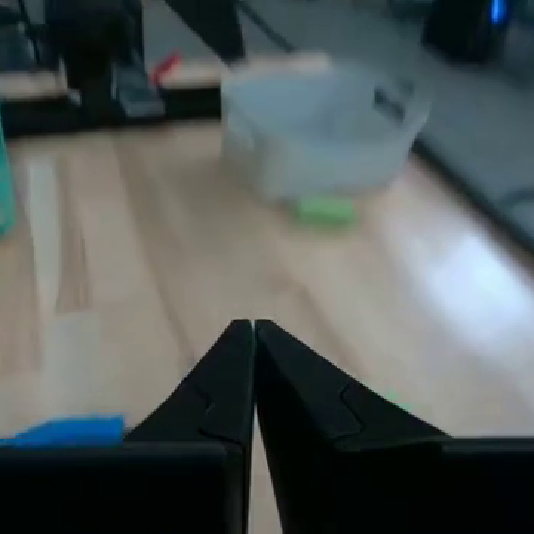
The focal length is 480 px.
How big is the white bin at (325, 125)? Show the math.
Physical size: about 21.6 cm
Edges: (224, 142), (426, 117)
Size in pixels = sqrt((426 - 224)^2 + (142 - 117)^2) = 204 px
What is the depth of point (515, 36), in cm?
319.4
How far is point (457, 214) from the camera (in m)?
0.515
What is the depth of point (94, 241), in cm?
44.4
